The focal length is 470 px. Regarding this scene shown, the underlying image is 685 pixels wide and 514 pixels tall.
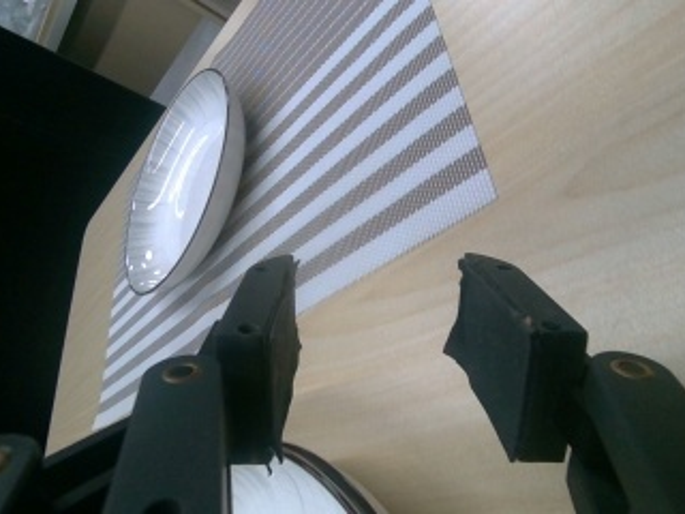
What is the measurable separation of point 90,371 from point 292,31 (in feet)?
1.384

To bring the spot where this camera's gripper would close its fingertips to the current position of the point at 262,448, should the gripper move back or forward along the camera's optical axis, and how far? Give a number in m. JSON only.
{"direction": "back", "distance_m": 0.034}

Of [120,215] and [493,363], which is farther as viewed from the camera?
[120,215]

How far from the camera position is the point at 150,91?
1.912 metres

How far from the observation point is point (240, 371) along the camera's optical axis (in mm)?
73

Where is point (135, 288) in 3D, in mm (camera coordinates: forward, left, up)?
(359, 161, -24)

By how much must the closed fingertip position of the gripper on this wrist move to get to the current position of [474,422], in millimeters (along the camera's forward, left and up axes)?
(48, -38, -50)

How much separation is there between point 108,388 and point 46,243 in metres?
1.179

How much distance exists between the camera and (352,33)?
27.6 centimetres

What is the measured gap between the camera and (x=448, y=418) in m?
0.168

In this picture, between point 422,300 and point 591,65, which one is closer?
point 591,65

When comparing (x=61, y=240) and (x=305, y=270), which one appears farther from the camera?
(x=61, y=240)

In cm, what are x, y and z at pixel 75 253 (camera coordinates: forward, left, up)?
(145.7, 84.5, 1.0)

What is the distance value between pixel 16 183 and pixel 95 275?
1.069 meters

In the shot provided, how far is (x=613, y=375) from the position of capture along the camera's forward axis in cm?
6.6

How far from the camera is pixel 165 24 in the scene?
1.693 m

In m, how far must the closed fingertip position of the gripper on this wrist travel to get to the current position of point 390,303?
0.092

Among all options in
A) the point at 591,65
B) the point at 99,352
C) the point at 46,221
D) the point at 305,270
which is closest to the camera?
the point at 591,65

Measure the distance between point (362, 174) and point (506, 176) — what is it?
8.2 cm

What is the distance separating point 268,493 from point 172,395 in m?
0.160

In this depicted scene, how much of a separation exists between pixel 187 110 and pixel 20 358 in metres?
1.232

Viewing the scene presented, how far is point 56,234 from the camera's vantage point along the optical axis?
1434 mm

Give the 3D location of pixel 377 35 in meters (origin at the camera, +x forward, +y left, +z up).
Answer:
(0.256, -0.019, 0.122)

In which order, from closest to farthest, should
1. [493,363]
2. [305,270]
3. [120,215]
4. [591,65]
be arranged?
[493,363], [591,65], [305,270], [120,215]

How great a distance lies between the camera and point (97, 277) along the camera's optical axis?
0.593 m

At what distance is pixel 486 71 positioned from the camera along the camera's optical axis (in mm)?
192

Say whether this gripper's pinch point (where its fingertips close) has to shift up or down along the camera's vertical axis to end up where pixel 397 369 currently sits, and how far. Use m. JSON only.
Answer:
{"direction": "down", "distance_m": 0.040}
